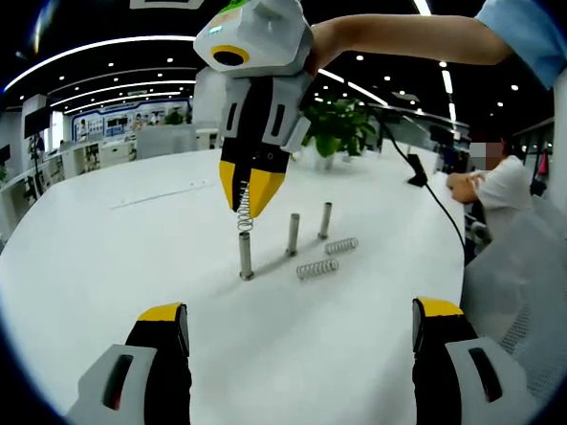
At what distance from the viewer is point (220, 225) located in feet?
1.098

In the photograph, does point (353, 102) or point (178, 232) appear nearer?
point (178, 232)

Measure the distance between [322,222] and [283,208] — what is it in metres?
0.124

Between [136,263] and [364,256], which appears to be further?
[364,256]

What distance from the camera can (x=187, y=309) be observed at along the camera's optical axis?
0.175m

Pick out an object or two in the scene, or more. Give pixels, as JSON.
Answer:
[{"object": "seated person", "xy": [499, 184]}, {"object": "spring", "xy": [243, 213]}]

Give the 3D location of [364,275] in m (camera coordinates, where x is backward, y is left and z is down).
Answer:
(-0.241, -0.105, 0.082)

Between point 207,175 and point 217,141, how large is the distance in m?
2.500

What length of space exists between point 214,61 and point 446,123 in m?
6.204

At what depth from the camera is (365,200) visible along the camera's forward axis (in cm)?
49.8

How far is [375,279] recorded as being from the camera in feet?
0.770

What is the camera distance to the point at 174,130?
1.175 metres

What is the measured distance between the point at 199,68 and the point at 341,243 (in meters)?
6.123

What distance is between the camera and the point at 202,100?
452.9 cm

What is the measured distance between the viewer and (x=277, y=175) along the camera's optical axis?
165 mm

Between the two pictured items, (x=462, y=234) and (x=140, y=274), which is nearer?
(x=140, y=274)

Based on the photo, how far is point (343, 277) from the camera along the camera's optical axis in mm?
239

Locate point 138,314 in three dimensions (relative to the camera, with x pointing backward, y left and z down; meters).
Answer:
(-0.151, 0.154, 0.105)
